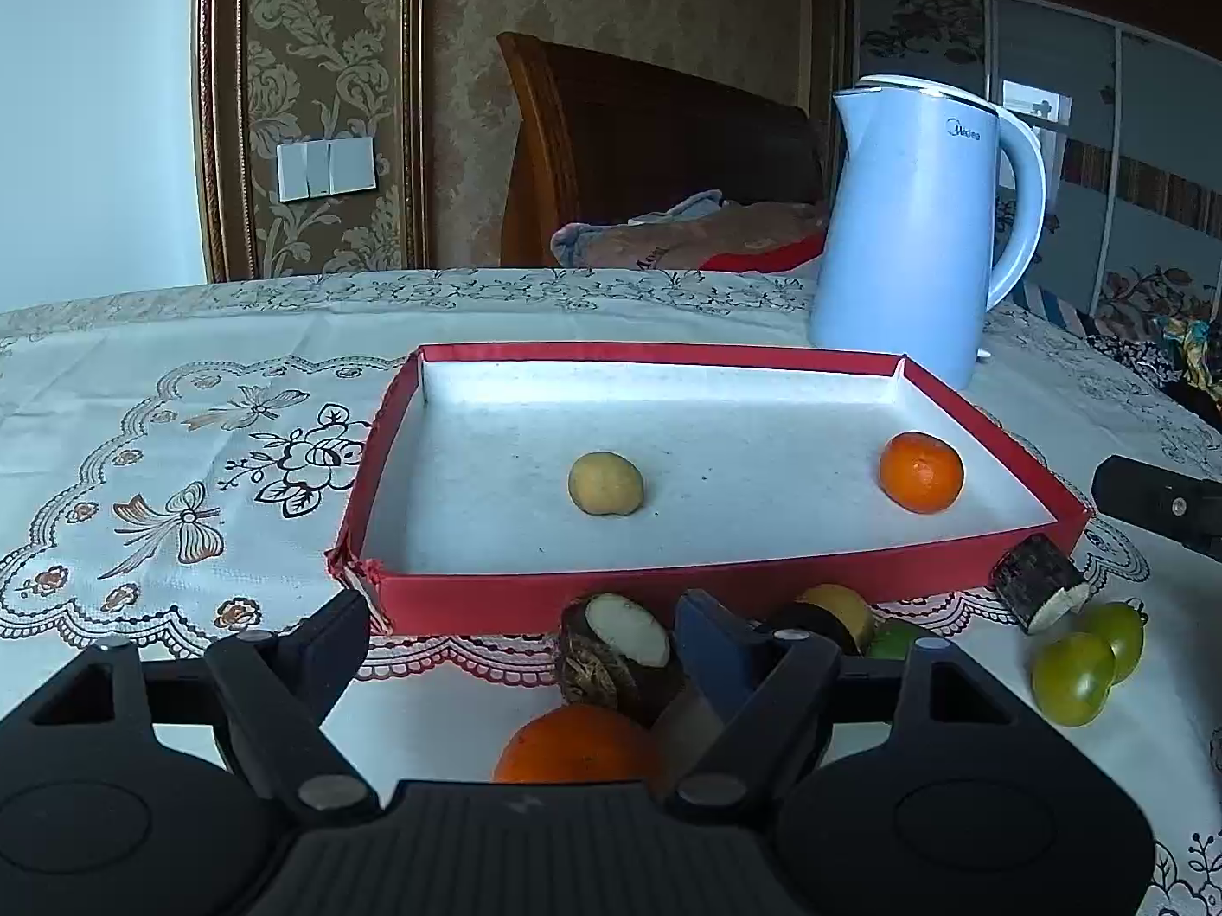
Is the yellow fruit near (605, 483) less than 0.01 meters in width?
no

is the yellow fruit near (605, 483) left or right of the tangerine in this picture?
left

